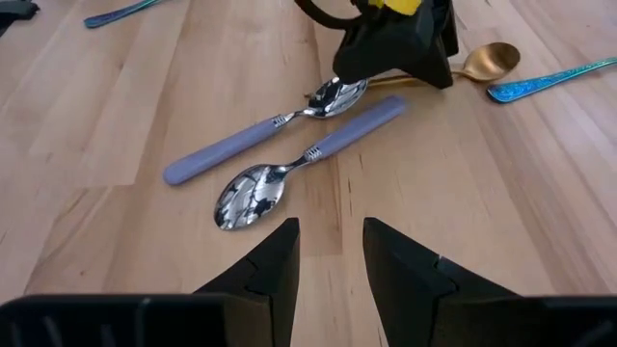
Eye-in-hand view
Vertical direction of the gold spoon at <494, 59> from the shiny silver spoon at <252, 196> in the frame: up
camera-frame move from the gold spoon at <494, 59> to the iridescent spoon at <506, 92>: 0.6cm to the right, 2.9cm down and 0.7cm back
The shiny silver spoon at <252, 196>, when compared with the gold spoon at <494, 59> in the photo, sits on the left.
